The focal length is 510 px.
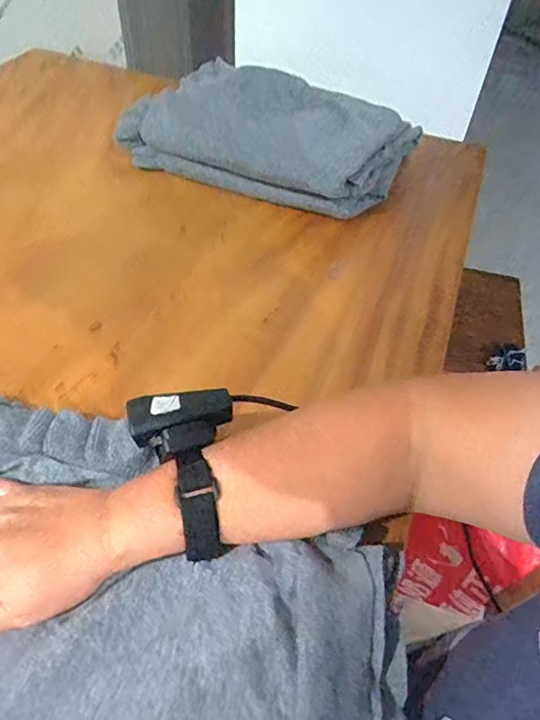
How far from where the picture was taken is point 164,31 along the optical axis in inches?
40.32

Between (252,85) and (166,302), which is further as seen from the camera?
(252,85)

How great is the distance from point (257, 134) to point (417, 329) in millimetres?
297

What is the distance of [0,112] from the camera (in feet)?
2.645

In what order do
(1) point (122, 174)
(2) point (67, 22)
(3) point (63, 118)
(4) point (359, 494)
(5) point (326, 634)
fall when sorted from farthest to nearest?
(2) point (67, 22), (3) point (63, 118), (1) point (122, 174), (4) point (359, 494), (5) point (326, 634)

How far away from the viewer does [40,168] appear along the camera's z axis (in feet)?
2.252

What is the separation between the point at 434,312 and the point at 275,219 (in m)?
0.207

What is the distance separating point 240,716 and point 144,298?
375 millimetres

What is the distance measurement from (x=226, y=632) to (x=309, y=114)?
0.555m

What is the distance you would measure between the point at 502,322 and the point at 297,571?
662 millimetres

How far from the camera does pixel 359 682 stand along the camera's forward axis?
0.288 m

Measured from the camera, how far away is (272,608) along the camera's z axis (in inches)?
11.76

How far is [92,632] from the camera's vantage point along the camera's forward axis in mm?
302

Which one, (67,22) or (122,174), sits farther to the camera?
(67,22)

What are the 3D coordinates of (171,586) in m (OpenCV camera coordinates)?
(-0.062, 0.142, 0.321)

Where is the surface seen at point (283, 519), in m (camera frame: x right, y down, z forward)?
(0.009, 0.100, 0.320)

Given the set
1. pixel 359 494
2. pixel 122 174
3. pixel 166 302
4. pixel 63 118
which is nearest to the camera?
pixel 359 494

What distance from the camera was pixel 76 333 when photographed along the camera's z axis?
1.588 feet

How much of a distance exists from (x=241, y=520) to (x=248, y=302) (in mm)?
256

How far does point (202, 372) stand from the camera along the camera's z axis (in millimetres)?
455

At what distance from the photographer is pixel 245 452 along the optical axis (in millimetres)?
330

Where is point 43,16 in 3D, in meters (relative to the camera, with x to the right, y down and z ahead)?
(-0.434, -0.659, 0.982)

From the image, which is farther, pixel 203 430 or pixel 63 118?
pixel 63 118
